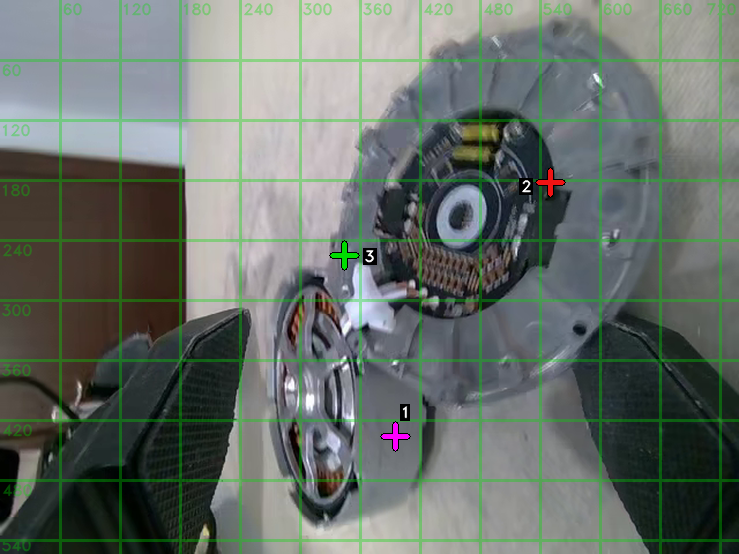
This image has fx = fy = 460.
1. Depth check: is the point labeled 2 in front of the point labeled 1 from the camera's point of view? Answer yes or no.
Yes
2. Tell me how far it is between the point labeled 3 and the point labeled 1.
5.8 centimetres
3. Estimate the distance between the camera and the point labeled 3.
13.8 centimetres
